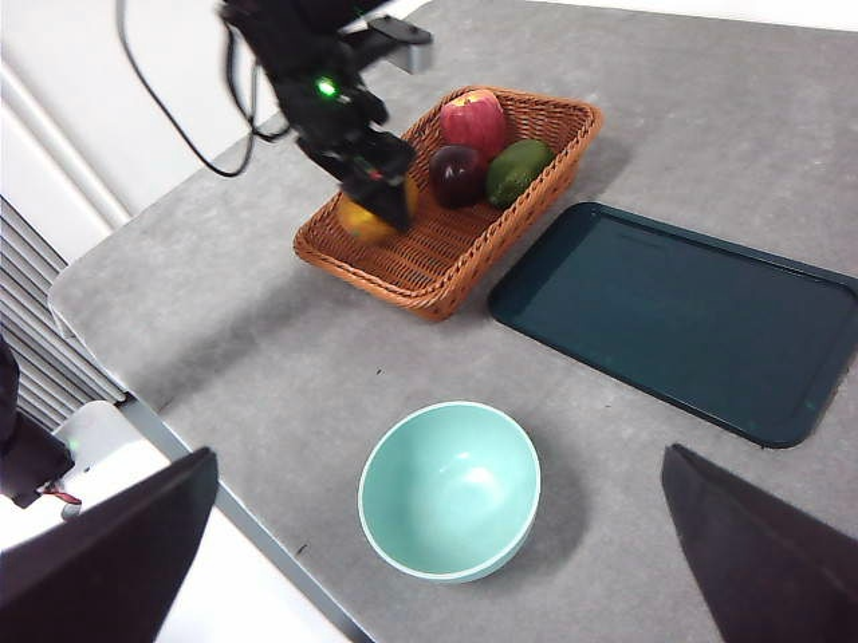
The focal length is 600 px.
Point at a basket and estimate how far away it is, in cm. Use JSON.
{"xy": [432, 249], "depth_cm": 60.1}
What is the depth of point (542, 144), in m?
0.582
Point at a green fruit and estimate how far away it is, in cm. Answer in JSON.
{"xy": [519, 169], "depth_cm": 56.7}
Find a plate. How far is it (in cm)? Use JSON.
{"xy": [684, 316], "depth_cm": 48.2}
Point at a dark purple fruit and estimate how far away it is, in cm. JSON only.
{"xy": [456, 174], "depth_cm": 58.9}
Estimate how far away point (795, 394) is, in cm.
41.8
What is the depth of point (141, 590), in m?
0.097
